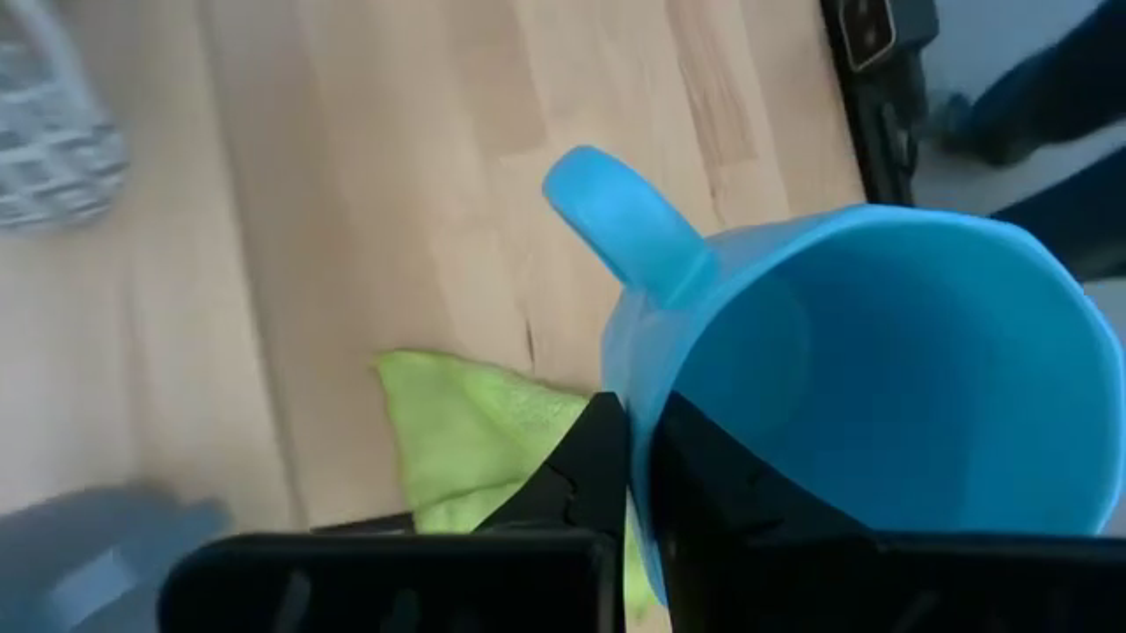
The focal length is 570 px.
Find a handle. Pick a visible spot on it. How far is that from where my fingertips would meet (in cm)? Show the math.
Where the fingertips would meet: at (621, 422), depth ~ 11.0 cm
Handle: at (658, 257), depth ~ 10.0 cm
Ahead = object depth - fingertip depth = 10.0 - 11.0 = -1.0 cm
Right of the fingertips ~ 0.6 cm
Down from the fingertips ~ -3.0 cm
Total distance = sqrt(ahead**2 + right**2 + down**2) = sqrt((-1.0)**2 + 0.6**2 + (-3.0)**2) = 3.2 cm
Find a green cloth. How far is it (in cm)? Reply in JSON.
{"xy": [482, 422], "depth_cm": 37.2}
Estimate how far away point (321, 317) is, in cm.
38.0
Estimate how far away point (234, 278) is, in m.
0.381
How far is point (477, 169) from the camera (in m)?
0.373
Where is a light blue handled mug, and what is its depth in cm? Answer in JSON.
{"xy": [877, 334], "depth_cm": 13.7}
